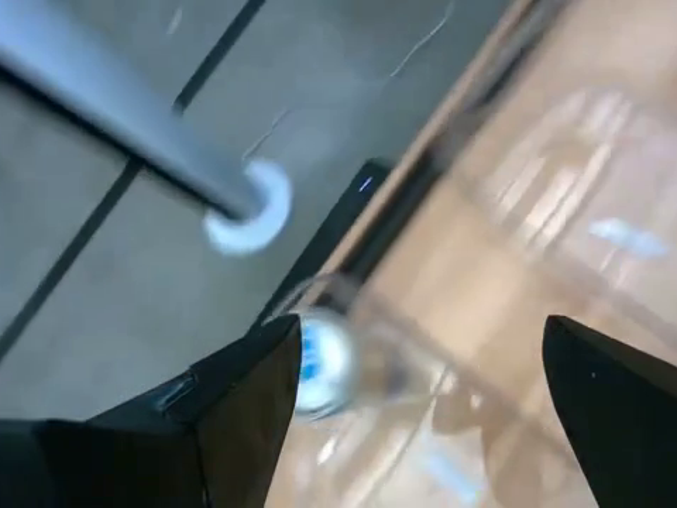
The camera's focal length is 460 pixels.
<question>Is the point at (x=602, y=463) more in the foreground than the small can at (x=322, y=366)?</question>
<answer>yes</answer>
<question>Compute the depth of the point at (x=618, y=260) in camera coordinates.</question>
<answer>302 mm</answer>
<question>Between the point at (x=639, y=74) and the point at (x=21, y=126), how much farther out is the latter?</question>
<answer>1530 mm</answer>
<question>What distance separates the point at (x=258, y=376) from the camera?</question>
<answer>80 mm</answer>
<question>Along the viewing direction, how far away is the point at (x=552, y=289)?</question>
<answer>312 mm</answer>
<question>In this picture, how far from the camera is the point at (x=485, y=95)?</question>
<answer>351 mm</answer>
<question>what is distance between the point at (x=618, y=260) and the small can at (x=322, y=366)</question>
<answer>223 mm</answer>
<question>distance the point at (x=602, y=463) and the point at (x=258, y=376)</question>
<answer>63 mm</answer>
